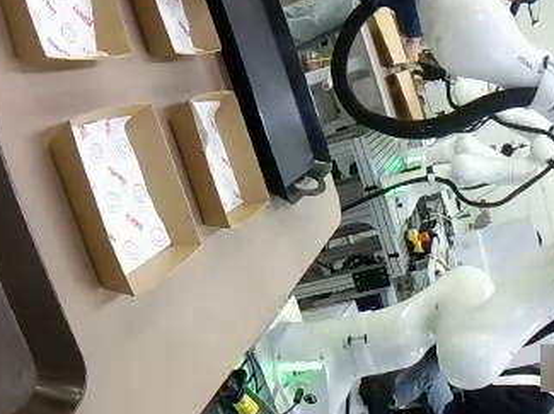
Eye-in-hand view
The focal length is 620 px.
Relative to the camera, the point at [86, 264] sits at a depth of 0.456 m.
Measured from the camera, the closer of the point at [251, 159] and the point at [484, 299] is the point at [251, 159].
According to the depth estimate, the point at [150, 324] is 0.512 m from the camera.
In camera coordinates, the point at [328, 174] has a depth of 1.118 m.
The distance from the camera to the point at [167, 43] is 0.643 m.
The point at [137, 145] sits 0.562 m from the camera.
